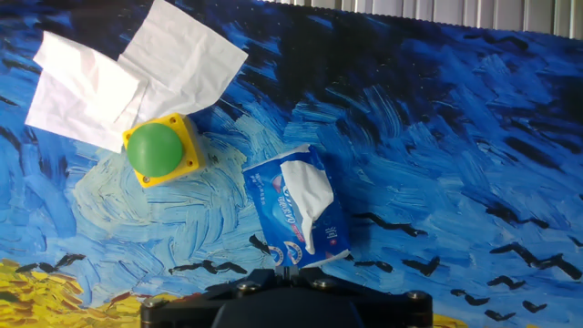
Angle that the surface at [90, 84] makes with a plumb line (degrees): 87°
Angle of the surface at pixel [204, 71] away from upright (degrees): 88°
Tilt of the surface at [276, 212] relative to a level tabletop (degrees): 28°
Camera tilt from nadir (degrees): 1°
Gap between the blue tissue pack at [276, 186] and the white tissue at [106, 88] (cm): 17.8 centimetres
